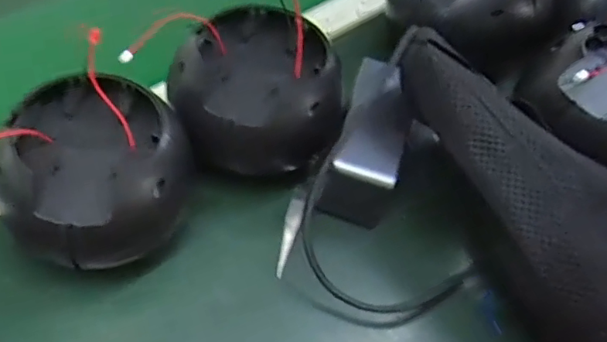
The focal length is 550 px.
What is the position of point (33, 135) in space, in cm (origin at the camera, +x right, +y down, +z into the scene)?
(-17.1, -2.4, 32.4)

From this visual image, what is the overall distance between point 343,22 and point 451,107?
23.5 centimetres

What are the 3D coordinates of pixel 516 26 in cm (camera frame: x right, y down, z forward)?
(18.0, -12.5, 54.6)

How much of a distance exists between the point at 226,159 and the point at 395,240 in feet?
0.466

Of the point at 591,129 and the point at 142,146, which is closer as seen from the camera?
the point at 142,146

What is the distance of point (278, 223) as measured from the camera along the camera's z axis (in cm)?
40.9

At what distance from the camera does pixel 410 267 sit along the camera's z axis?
0.431 m

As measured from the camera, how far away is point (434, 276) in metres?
0.433

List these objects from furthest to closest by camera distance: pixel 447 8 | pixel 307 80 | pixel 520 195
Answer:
pixel 447 8
pixel 307 80
pixel 520 195

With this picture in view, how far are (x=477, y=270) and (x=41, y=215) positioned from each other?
30.8 cm

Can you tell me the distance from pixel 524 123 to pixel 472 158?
0.037 meters

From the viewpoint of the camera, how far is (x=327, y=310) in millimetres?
388

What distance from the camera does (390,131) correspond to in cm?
42.2

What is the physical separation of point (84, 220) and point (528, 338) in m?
0.297

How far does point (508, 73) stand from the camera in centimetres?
56.4

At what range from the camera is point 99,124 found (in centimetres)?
34.0

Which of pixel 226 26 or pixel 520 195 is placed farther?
pixel 226 26

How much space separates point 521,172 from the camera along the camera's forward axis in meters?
0.364

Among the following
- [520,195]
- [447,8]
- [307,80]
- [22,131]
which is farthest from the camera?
[447,8]

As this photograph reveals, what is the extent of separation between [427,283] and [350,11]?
0.293 meters

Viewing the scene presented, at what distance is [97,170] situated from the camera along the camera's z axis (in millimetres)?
315

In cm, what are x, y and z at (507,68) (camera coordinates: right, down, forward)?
(17.9, -9.2, 56.4)

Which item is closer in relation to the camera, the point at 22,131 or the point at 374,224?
the point at 22,131
